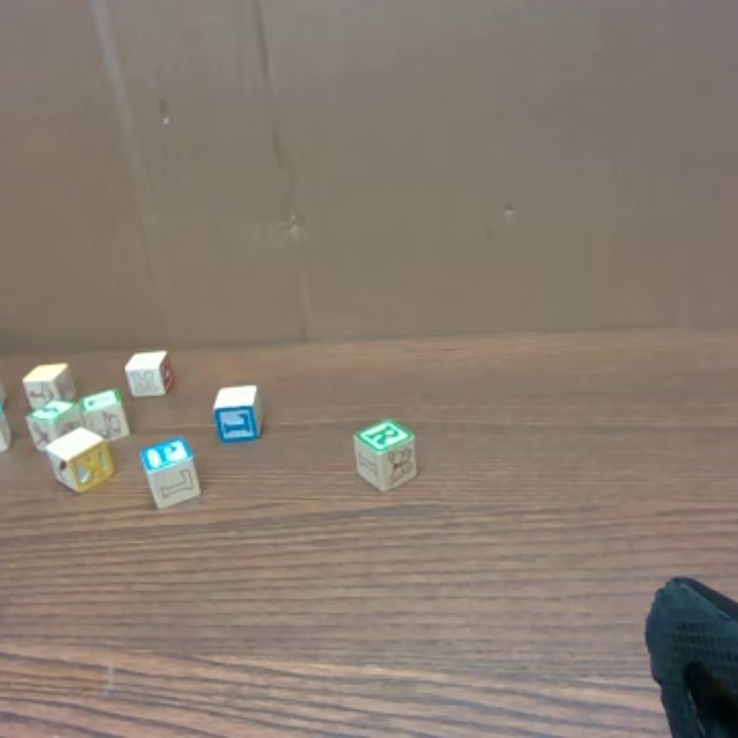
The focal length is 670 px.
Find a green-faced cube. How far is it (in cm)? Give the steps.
Position in the image: (386, 441)
Endpoints: (382, 422), (389, 489)
Size in the image = sqrt((389 - 382)**2 + (489 - 422)**2) = 67 px
True size ~ 4.3 cm
Distance from the camera = focal length * true size / size in the image = 670 * 4.3 / 67 = 43.0 cm
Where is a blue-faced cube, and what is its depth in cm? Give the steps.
Position in the image: (167, 458)
Endpoints: (162, 441), (180, 500)
Size in the image = sqrt((180 - 162)**2 + (500 - 441)**2) = 62 px
True size ~ 4.1 cm
Distance from the camera = focal length * true size / size in the image = 670 * 4.1 / 62 = 44.3 cm
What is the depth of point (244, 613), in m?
0.344
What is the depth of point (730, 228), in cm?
54.2
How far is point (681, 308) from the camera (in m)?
0.578
